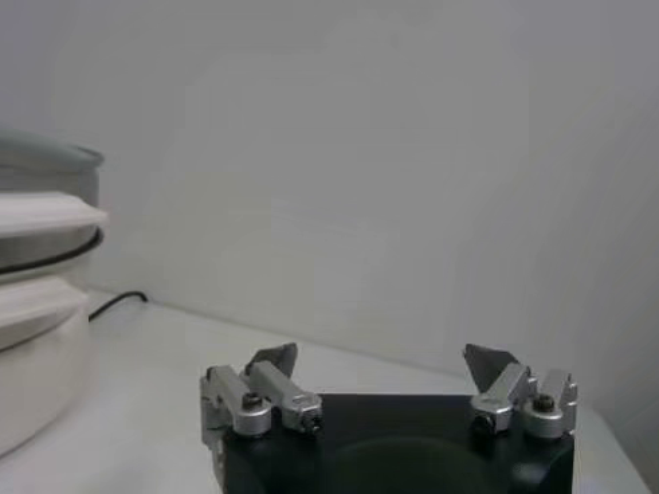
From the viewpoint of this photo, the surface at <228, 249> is 620mm away.
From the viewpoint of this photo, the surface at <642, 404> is 526mm away.
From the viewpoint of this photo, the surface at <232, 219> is 610mm away.
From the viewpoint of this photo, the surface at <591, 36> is 464mm away.
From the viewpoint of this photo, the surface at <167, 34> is 594mm away.
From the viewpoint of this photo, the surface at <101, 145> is 649mm away.
